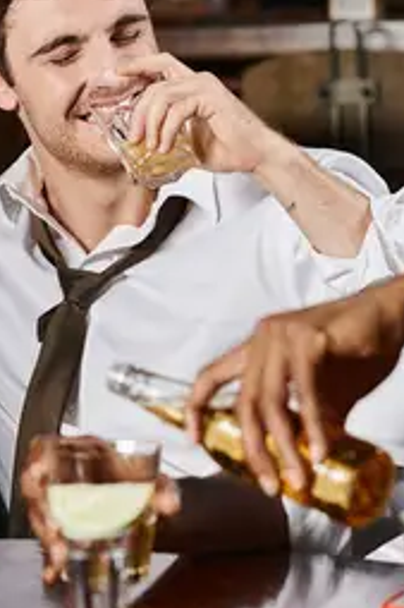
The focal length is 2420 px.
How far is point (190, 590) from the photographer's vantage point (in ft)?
6.89

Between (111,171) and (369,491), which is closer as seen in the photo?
(369,491)

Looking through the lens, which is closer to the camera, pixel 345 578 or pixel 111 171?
pixel 345 578

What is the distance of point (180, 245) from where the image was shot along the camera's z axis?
9.51ft

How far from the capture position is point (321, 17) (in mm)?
5591

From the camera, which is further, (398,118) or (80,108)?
(398,118)

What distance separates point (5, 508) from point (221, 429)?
1.12m

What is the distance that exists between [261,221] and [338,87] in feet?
8.10

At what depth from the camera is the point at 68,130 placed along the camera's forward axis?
297cm

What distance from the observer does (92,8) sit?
2.96 meters

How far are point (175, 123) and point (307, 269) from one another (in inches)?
9.8

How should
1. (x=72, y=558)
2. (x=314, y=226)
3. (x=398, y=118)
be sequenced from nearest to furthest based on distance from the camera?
1. (x=72, y=558)
2. (x=314, y=226)
3. (x=398, y=118)

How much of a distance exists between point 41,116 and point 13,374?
0.32m

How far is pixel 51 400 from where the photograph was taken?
2816mm

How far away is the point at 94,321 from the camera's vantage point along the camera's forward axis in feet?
9.51

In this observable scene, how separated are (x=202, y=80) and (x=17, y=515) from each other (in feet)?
1.78

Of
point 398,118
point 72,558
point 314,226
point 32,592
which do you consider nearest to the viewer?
point 72,558

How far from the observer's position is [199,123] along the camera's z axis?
9.29ft

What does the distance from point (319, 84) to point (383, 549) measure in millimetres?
2656

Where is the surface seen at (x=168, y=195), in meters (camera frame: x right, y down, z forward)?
(-0.04, -0.13, 2.89)

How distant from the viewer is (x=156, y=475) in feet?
6.45

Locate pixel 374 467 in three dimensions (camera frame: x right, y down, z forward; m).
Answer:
(0.13, 0.13, 1.86)

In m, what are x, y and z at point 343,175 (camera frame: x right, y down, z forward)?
(0.17, -0.15, 2.93)
